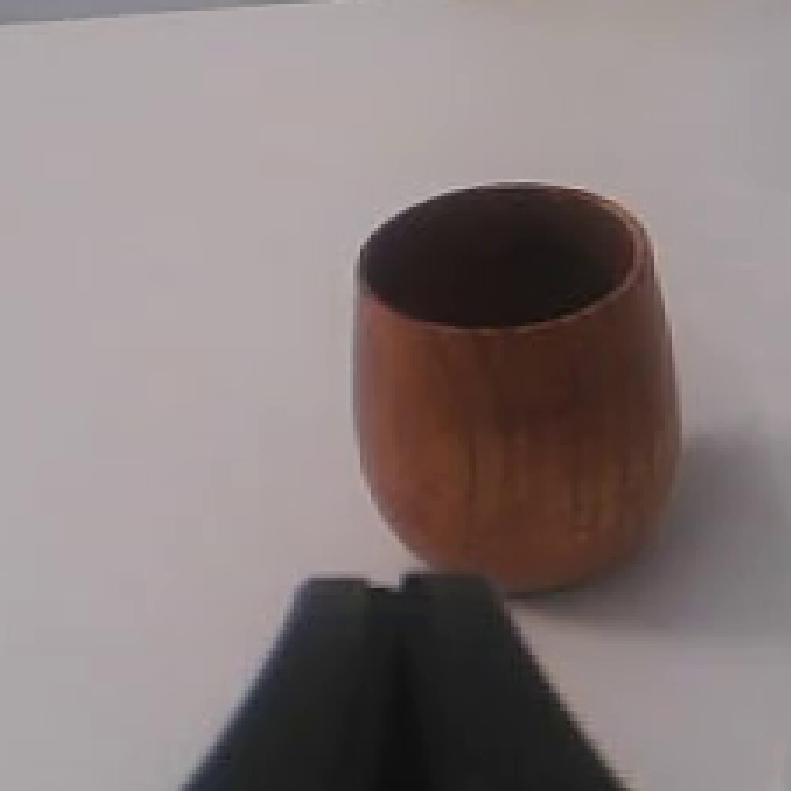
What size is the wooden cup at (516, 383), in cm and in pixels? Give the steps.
Real size: about 9.4 cm
Endpoints: (516, 187), (516, 589)
Size in pixels = 589 - 187 = 402 px
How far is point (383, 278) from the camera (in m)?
0.393
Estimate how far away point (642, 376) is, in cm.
37.1
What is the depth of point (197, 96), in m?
0.665
